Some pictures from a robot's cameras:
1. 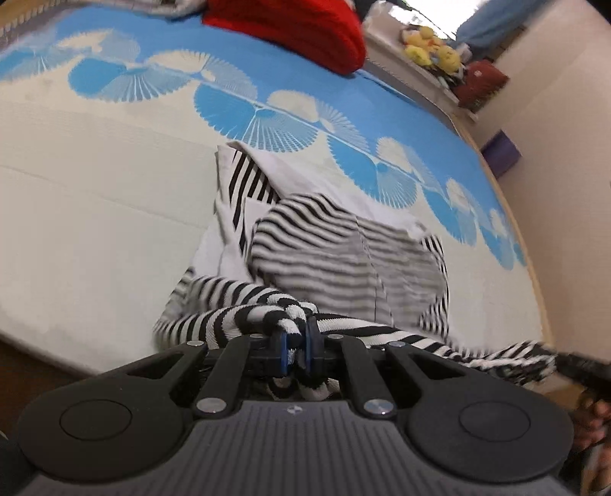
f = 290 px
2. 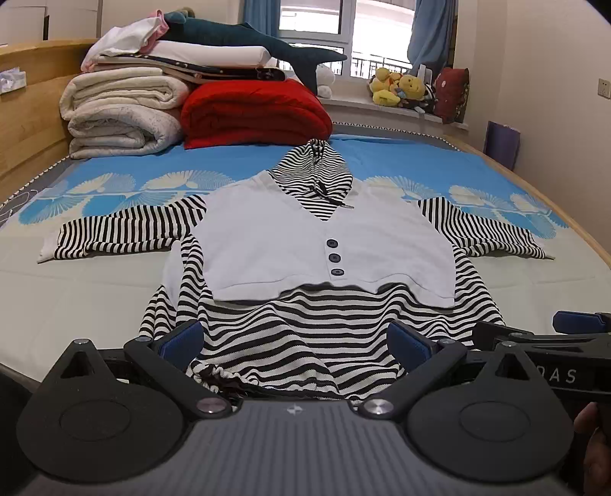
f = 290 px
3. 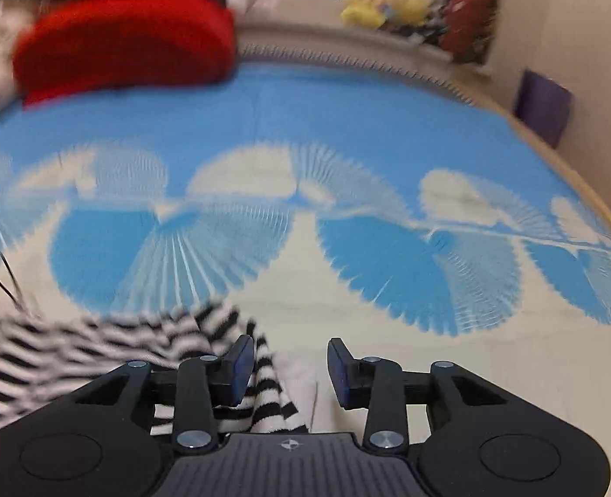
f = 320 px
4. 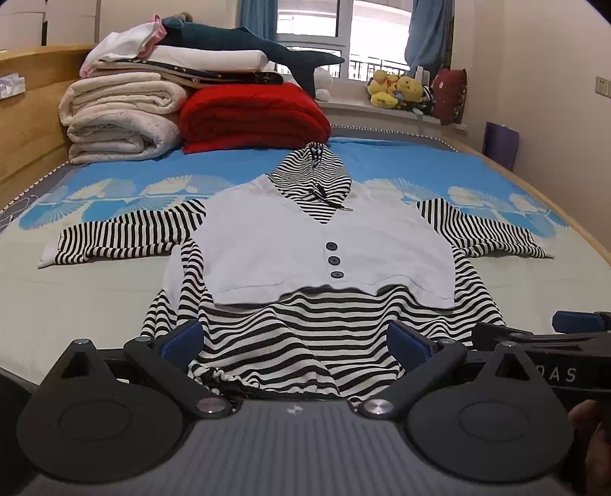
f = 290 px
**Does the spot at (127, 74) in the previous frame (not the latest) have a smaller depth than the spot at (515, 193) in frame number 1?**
Yes

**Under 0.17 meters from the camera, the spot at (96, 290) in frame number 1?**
No

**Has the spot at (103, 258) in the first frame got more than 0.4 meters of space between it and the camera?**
No

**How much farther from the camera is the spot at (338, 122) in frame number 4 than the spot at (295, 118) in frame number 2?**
0.493 meters

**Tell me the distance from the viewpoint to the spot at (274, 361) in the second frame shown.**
Approx. 0.289 meters

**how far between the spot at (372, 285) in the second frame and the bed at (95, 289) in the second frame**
Approx. 0.435 meters

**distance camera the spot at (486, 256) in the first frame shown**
Approx. 0.725 meters

